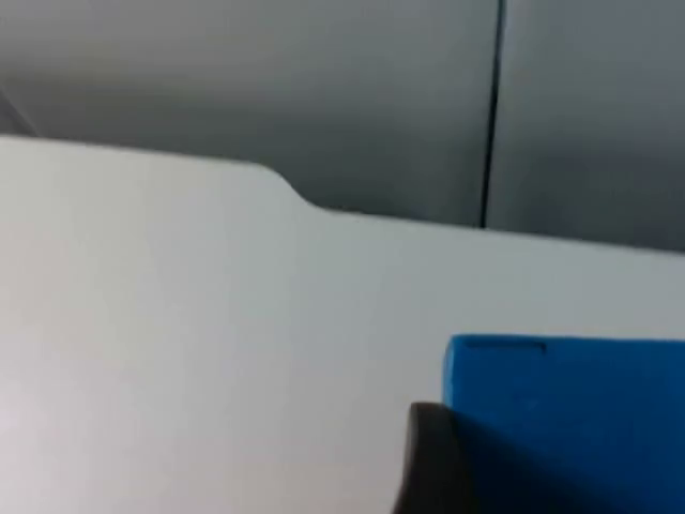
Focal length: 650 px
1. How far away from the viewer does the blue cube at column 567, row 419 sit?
The camera's distance to the blue cube at column 567, row 419 comes out to 11.1 cm.
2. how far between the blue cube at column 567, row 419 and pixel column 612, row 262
The blue cube at column 567, row 419 and pixel column 612, row 262 sit about 31.1 cm from each other.
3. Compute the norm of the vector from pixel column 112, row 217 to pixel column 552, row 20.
The real-world distance between pixel column 112, row 217 and pixel column 552, row 20 is approximately 30.7 cm.
